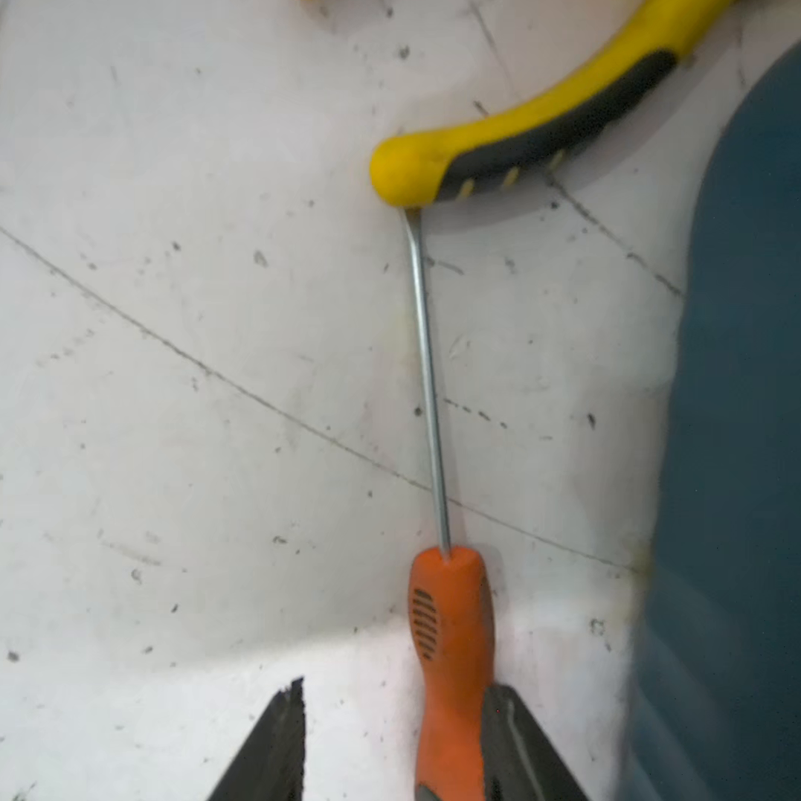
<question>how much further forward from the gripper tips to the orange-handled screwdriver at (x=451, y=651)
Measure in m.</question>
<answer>Roughly 0.017 m ahead of the tips.</answer>
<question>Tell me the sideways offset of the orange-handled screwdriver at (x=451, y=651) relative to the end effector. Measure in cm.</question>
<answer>I'd say 1.3 cm to the right.</answer>
